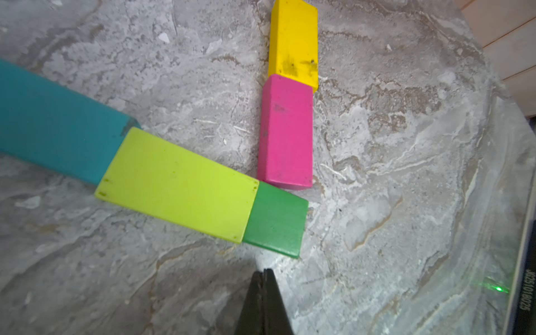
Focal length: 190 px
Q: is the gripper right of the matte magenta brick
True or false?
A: false
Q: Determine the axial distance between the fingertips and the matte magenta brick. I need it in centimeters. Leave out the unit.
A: 4
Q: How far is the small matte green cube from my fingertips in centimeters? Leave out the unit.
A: 3
